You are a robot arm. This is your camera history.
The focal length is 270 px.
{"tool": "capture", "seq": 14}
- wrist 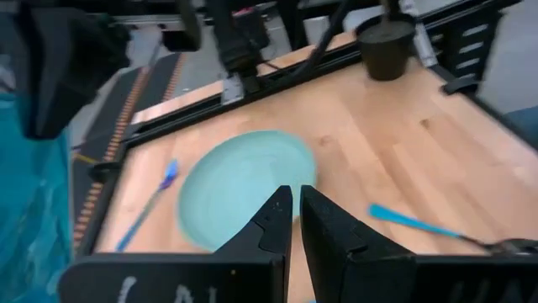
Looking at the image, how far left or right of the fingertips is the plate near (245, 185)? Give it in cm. Should be 5.8 cm left.
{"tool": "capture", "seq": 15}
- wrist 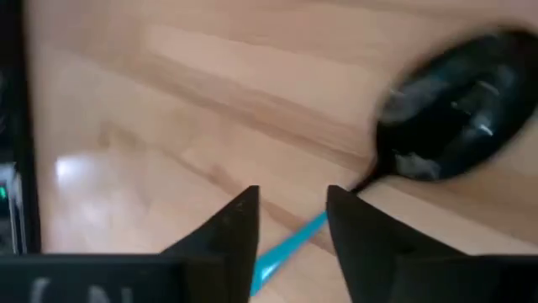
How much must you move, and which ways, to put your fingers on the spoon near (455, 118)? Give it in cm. About 6.4 cm right, 3.2 cm up and 1.0 cm forward.
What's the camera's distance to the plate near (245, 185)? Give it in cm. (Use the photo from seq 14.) About 48.8 cm from the camera.
